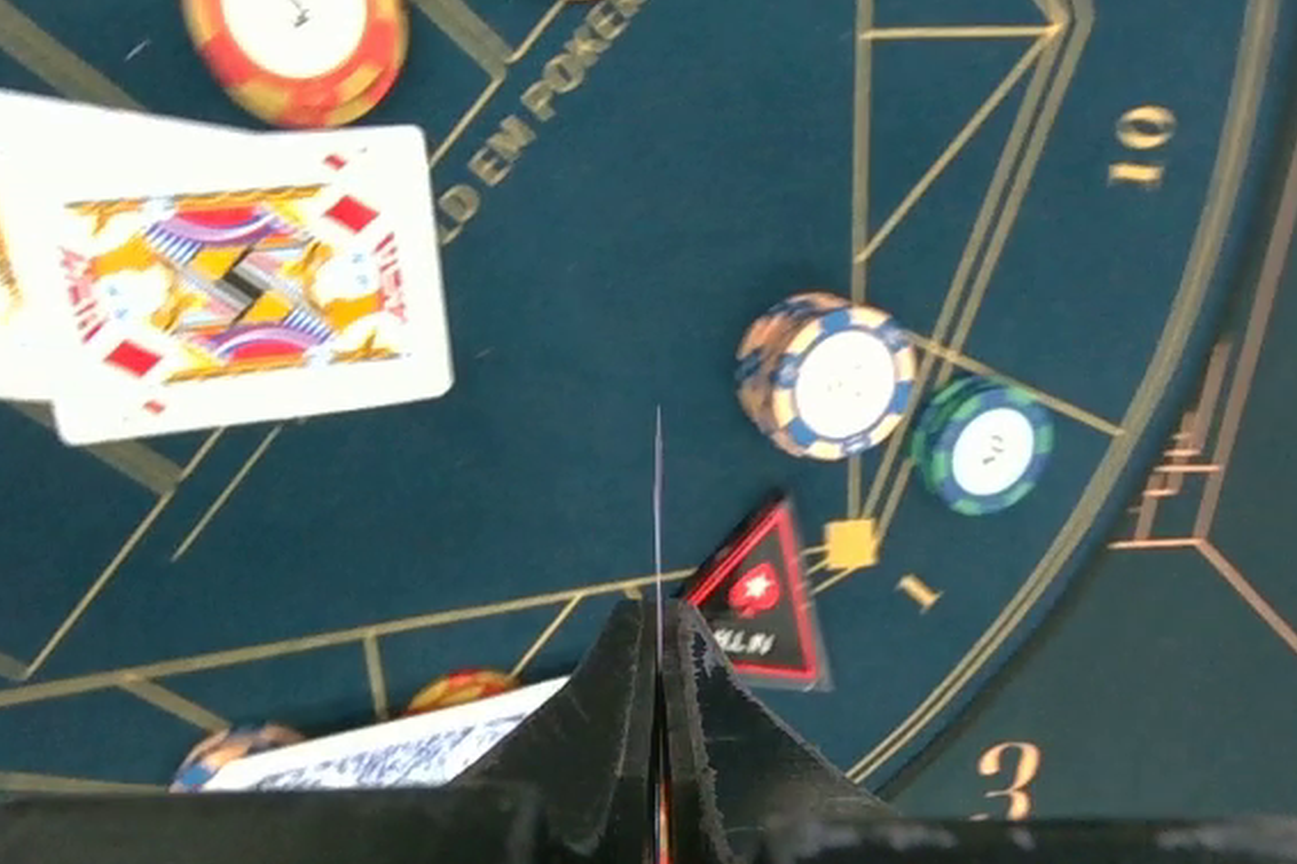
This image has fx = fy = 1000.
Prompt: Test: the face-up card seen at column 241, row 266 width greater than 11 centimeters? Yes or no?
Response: no

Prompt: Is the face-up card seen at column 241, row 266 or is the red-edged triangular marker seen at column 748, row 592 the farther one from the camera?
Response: The red-edged triangular marker, I'd say.

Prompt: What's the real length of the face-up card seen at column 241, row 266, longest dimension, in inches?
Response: Somewhere around 3.4 inches.

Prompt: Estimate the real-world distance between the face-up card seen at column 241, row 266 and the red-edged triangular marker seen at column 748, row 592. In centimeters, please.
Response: I get 15.8 centimeters.

